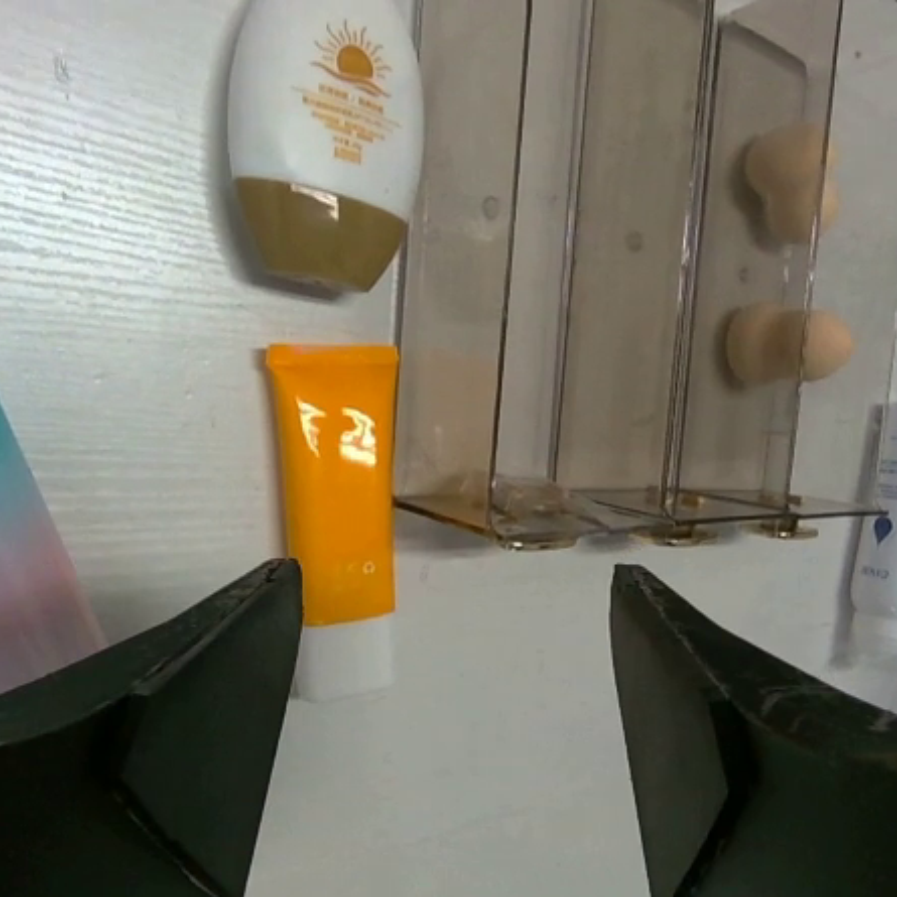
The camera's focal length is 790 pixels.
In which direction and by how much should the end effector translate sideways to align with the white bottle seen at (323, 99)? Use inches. 1.6 left
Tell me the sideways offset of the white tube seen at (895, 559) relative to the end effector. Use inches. 9.8 right
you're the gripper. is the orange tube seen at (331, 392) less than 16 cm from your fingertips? yes
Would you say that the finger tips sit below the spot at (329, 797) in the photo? no
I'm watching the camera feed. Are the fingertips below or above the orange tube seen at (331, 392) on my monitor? below
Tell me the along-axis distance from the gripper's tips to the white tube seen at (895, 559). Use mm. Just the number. 184
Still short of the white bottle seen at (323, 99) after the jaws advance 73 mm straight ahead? yes
